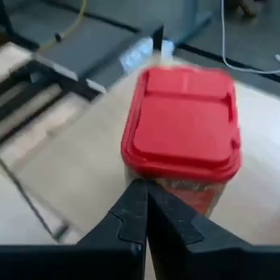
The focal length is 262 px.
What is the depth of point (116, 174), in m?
0.191
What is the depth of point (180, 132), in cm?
10.8
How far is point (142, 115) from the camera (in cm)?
11.4
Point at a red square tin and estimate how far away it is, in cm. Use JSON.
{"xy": [181, 132], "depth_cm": 10.8}
